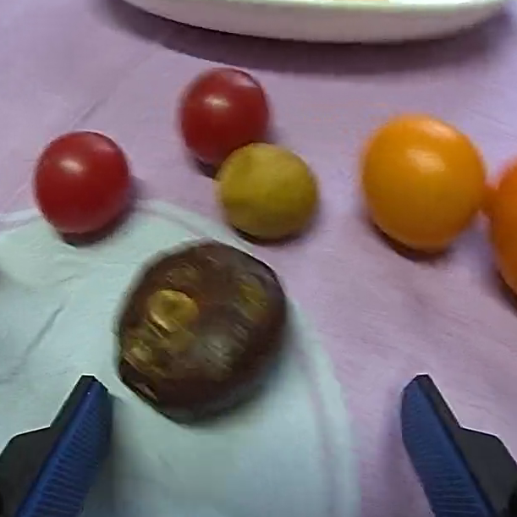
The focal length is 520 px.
Question: Q: distance between the purple cloth at (x=6, y=42) and the dark red tomato at (x=81, y=180)?
(a) 7.1 cm (b) 5.0 cm (c) 14.7 cm (d) 10.2 cm
Answer: (c)

Question: Is the orange fruit at (x=424, y=176) more than 5.3 cm in width?
(a) Yes (b) No
Answer: (b)

